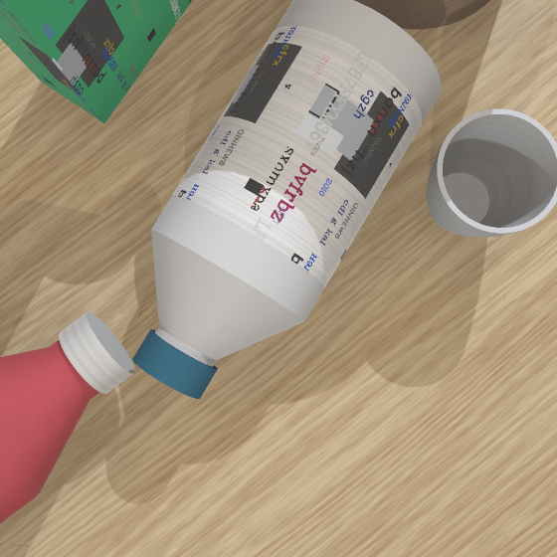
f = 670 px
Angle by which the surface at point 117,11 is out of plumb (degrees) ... 0
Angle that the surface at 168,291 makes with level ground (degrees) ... 50
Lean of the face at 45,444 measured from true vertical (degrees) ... 31
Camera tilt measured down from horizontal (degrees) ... 85
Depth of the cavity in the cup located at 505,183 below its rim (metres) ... 0.054
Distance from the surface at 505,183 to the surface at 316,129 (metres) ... 0.098
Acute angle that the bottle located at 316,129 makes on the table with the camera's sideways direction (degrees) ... 59
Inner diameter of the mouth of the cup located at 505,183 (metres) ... 0.042
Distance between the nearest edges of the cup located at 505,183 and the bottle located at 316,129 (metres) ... 0.011
